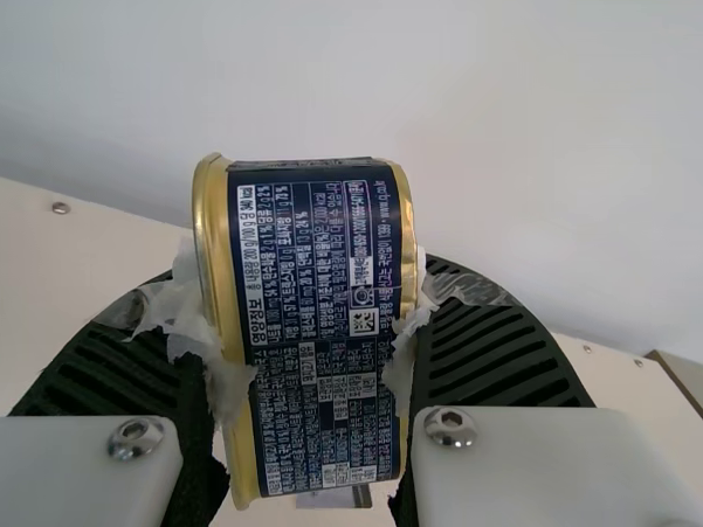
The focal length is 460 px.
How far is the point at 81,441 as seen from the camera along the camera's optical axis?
6.6 cm

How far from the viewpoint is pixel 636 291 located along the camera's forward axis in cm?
68.3

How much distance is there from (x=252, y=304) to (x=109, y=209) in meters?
0.359

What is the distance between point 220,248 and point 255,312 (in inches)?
0.63

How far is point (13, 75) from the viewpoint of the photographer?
365 mm

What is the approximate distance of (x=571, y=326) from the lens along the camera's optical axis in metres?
0.725

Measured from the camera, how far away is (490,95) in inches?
17.13

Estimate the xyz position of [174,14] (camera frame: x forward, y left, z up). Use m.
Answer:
(0.354, 0.139, 0.196)

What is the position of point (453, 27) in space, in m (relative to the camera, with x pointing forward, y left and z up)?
(0.387, -0.087, 0.203)

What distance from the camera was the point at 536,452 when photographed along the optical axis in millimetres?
65

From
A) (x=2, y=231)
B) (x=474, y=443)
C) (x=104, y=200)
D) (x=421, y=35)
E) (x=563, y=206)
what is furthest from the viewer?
(x=563, y=206)

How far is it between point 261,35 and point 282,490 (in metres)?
0.361

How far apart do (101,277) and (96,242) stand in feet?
0.124

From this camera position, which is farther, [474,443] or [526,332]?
[526,332]

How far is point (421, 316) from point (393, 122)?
0.370m

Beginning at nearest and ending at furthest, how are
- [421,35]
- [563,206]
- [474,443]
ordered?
[474,443]
[421,35]
[563,206]

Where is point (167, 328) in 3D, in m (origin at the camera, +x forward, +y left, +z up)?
(0.097, 0.039, -0.014)

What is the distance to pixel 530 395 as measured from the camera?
8.2 cm

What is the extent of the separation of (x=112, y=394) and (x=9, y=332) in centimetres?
27.0

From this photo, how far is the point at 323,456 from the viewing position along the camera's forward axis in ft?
0.372

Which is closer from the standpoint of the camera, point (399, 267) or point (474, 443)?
point (474, 443)

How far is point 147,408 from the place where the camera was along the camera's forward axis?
79 mm

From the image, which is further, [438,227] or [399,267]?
[438,227]
